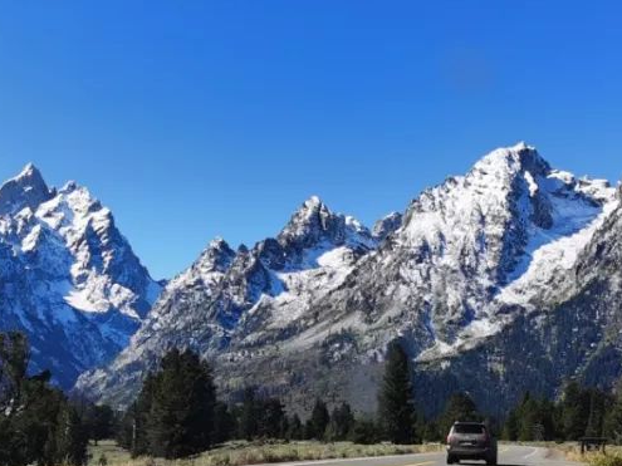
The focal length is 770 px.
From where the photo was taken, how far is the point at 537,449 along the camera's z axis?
66433 millimetres

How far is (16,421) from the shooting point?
5550 centimetres

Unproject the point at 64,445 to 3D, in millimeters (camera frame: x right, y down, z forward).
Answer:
(-22817, 19804, 71580)

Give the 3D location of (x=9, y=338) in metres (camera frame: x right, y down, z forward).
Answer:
(-22.23, 7.87, 57.34)

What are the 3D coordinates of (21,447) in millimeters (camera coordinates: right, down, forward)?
(-20673, 15469, 55364)

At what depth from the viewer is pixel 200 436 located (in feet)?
261

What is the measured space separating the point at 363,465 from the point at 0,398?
3767 centimetres

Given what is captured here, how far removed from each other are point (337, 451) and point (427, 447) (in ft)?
57.8

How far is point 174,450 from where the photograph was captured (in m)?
75.2

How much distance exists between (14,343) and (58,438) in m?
19.8

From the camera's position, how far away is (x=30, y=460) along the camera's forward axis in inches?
2205

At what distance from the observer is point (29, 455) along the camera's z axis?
56.4 meters

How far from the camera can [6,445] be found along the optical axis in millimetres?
53835

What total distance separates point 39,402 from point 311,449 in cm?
2769

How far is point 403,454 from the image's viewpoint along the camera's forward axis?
47.7m

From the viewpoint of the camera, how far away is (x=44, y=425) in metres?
59.9

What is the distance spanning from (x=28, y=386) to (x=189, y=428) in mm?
21204
